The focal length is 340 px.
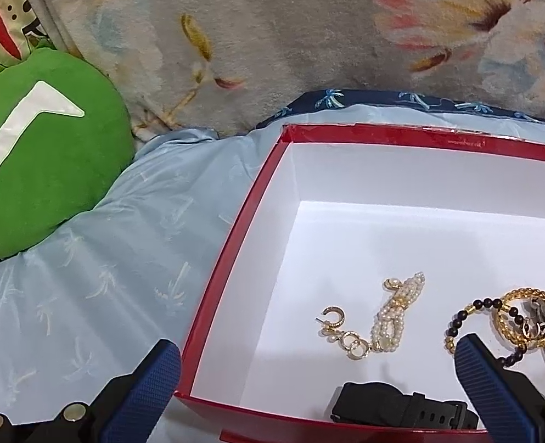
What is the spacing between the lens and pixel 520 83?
331 millimetres

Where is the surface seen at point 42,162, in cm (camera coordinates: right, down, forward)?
(-32.5, -8.5, 39.0)

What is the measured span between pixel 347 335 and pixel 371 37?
32.8 centimetres

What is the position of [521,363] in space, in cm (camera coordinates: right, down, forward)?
(18.1, 10.4, 18.3)

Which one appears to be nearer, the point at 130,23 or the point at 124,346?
the point at 124,346

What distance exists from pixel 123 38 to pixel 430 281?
478 millimetres

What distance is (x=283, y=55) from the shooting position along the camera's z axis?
388 mm

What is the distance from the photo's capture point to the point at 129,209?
0.394 meters

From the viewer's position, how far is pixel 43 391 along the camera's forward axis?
230 mm

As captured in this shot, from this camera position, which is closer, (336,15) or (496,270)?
(496,270)

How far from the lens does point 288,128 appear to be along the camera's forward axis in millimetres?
299

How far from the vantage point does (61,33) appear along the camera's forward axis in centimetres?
39.5

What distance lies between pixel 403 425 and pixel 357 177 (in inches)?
8.89

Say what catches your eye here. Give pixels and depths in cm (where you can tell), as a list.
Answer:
- gold hoop earring [333, 318]
- pearl bracelet [398, 315]
- black watch [398, 404]: 16.4 cm
- red box [442, 141]: 26.5 cm
- green cushion [24, 152]

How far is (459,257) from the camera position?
267 mm

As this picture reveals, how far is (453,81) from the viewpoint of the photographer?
1.199ft

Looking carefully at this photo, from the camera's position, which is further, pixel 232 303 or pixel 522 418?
pixel 232 303

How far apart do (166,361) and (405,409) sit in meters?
0.141
